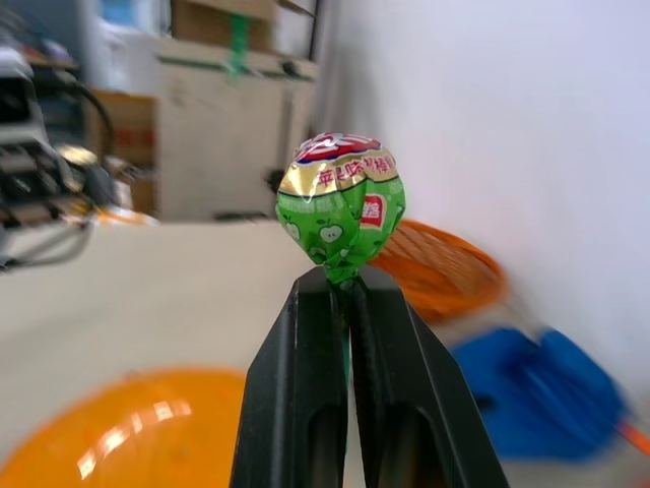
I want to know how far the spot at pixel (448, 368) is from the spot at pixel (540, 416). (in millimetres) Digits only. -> 454
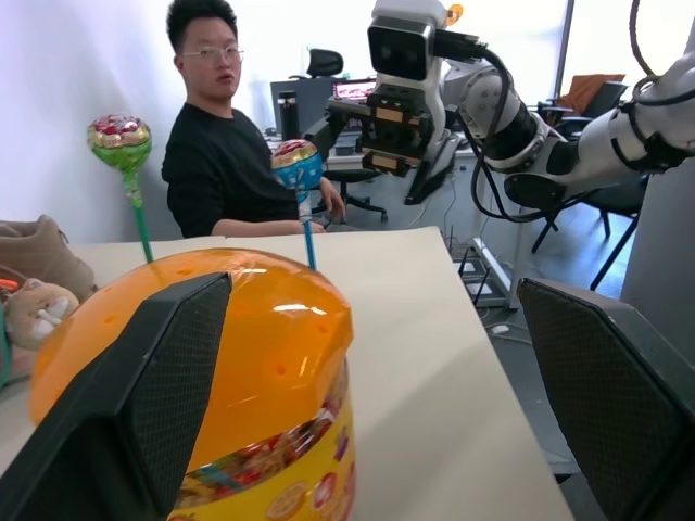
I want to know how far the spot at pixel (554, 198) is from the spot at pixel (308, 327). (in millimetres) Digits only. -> 352
